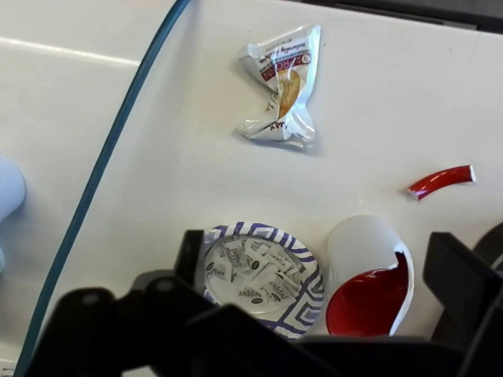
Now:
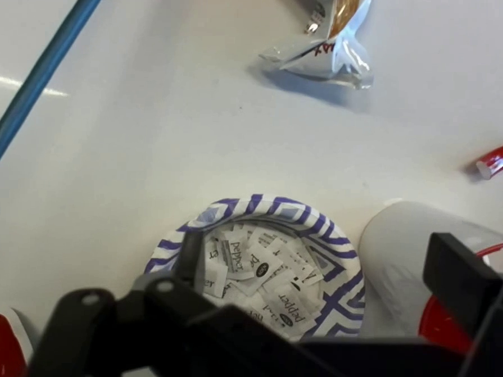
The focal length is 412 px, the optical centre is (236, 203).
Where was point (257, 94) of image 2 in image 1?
[240, 149]
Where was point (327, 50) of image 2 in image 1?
[278, 127]
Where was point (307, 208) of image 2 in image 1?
[274, 230]
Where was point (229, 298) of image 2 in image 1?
[236, 282]
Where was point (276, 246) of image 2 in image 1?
[263, 250]
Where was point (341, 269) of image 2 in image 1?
[304, 268]
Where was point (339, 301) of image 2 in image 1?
[307, 287]
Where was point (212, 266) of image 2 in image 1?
[222, 262]
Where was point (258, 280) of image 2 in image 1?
[254, 271]
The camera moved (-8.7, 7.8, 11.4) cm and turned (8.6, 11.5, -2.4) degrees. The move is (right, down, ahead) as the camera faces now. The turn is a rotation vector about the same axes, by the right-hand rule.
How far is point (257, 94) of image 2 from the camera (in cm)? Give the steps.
Same point in image 1: (240, 149)
Lens distortion: small
With the camera's turn undone = (240, 149) rotated by (-8.6, -11.5, 2.4) degrees = (158, 209)
Parallax in y = 209 - 94 = 115 px
Pixels from centre = 209 - 203 = 6 px
Depth = (focal length * move down - pixels from centre * move ahead) / parallax = (412 * 7.8 - 6 * 11.4) / 115 = (3213.6 - 68.4) / 115 = 3145.2 / 115 = 27.3 cm
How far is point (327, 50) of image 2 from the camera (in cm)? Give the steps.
Same point in image 1: (278, 127)
Lens distortion: small
With the camera's turn undone = (278, 127) rotated by (-8.6, -11.5, 2.4) degrees = (197, 190)
Parallax in y = 190 - 50 = 140 px
Pixels from centre = 190 - 203 = -13 px
Depth = (focal length * move down - pixels from centre * move ahead) / parallax = (412 * 7.8 - (-13) * 11.4) / 140 = (3213.6 - (-148.2)) / 140 = 3361.8 / 140 = 24.0 cm
